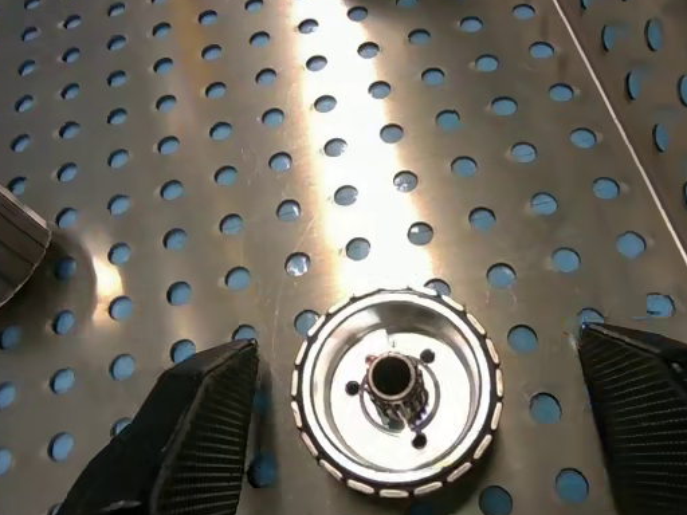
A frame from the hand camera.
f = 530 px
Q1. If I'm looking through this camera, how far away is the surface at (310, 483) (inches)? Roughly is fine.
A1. About 4 in.

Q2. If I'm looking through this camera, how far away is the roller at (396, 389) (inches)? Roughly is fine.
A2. About 4 in.

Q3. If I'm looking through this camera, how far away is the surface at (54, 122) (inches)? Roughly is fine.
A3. About 6 in.

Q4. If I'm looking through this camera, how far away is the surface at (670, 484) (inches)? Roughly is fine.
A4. About 3 in.

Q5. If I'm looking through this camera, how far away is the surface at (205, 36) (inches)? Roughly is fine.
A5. About 7 in.

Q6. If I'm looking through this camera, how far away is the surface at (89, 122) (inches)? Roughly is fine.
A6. About 6 in.

